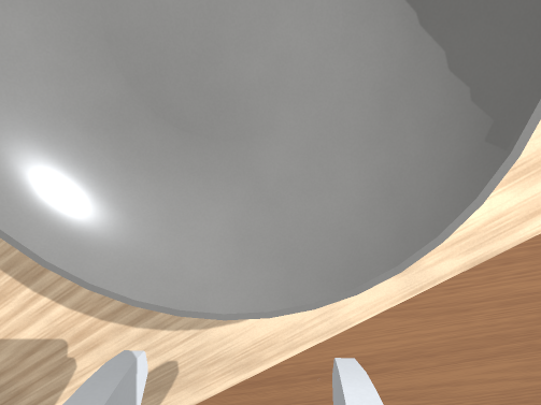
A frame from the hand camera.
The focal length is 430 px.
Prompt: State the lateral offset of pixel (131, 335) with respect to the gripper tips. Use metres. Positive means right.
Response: -0.067

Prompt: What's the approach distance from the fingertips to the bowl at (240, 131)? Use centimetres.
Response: 8.1

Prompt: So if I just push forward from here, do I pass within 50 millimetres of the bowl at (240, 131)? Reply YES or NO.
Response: YES

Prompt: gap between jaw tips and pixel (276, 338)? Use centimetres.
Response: 11.0

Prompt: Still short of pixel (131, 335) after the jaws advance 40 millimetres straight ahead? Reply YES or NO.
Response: YES

